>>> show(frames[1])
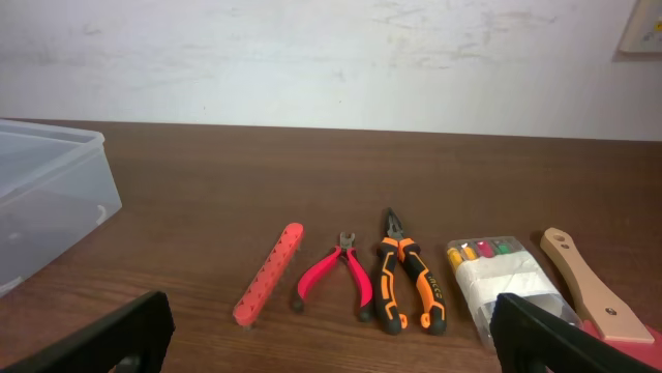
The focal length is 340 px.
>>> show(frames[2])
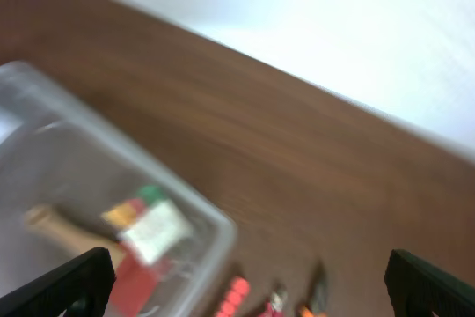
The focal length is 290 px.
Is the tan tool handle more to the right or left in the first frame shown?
right

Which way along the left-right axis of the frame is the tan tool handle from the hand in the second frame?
left

